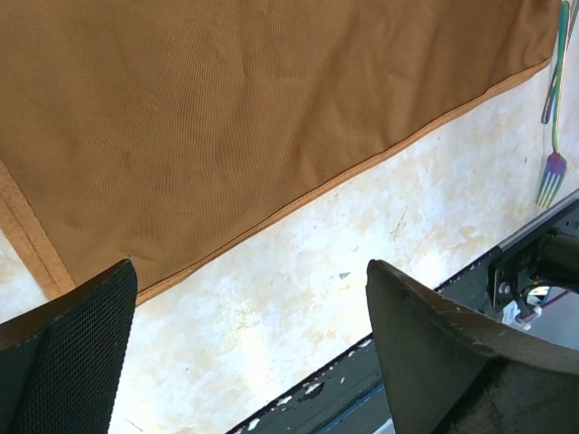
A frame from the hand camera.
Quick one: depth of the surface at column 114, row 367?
approximately 12.0 centimeters
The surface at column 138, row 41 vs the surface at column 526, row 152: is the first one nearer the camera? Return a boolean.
true
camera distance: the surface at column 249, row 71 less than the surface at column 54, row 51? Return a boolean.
false
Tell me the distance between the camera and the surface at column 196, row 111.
approximately 24.3 centimeters
